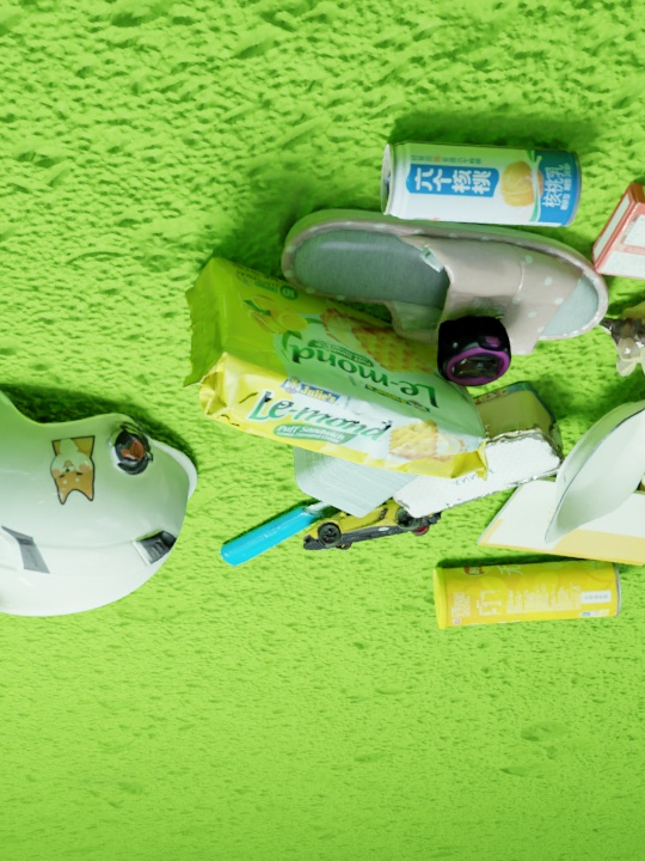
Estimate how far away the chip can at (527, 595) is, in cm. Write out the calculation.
Edge pixels: (434, 597), (619, 588)
Actual size across the line of sight ≈ 21.8 cm
Size in pixels = √((619 − 434)² + (597 − 588)²) = 185 px
Focal length ≈ 1100 px
Distance from the camera = focal length × actual size / size in pixels = 1100 × 21.8 / 185 = 129.6 cm
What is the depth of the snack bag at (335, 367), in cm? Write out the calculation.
Edge pixels: (190, 328), (484, 442)
Actual size across the line of sight ≈ 24.3 cm
Size in pixels = √((484 − 190)² + (442 − 328)²) = 315 px
Distance from the camera = focal length × actual size / size in pixels = 1100 × 24.3 / 315 = 84.9 cm
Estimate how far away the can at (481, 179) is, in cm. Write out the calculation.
Edge pixels: (380, 179), (580, 190)
Actual size across the line of sight ≈ 14.0 cm
Size in pixels = √((580 − 380)² + (190 − 179)²) = 200 px
Distance from the camera = focal length × actual size / size in pixels = 1100 × 14.0 / 200 = 77.0 cm
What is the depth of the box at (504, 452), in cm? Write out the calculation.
Edge pixels: (393, 495), (558, 434)
Actual size across the line of sight ≈ 16.8 cm
Size in pixels = √((558 − 393)² + (495 − 434)²) = 176 px
Distance from the camera = focal length × actual size / size in pixels = 1100 × 16.8 / 176 = 105.0 cm
